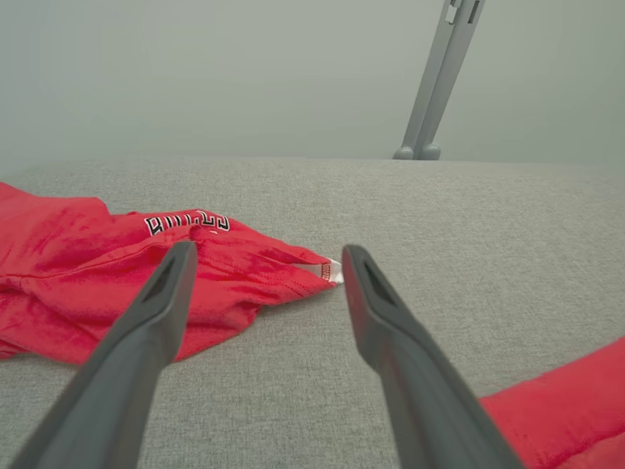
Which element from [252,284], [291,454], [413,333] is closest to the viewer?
[413,333]

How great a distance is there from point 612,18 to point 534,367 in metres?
0.752

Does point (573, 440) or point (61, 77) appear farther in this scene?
point (61, 77)

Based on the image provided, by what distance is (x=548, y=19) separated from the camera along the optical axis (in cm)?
67.1

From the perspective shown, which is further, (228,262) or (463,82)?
(463,82)

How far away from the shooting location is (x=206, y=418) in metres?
0.183

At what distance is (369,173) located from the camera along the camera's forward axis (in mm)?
401

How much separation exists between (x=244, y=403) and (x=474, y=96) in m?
0.735

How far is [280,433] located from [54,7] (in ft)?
1.886

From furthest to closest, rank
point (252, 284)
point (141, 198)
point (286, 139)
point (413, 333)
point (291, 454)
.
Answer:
point (286, 139) → point (141, 198) → point (252, 284) → point (291, 454) → point (413, 333)

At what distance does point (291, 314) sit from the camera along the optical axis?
9.46 inches

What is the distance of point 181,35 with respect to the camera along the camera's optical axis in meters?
0.510

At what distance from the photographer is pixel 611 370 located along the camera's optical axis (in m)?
0.245

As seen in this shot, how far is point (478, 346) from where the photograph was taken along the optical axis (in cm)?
24.7

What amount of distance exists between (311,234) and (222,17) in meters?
0.396

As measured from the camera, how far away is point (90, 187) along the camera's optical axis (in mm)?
315

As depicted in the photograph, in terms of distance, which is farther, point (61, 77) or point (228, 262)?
point (61, 77)

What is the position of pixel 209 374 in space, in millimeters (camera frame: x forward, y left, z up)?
(200, 58, -79)

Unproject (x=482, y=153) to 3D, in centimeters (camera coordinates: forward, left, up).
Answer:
(83.7, -35.5, 17.1)

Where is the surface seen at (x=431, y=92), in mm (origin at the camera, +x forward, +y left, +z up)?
(713, -215, 262)

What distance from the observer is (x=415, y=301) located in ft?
0.871

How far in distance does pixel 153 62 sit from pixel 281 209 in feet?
1.208

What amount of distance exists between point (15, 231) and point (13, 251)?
0.61 inches
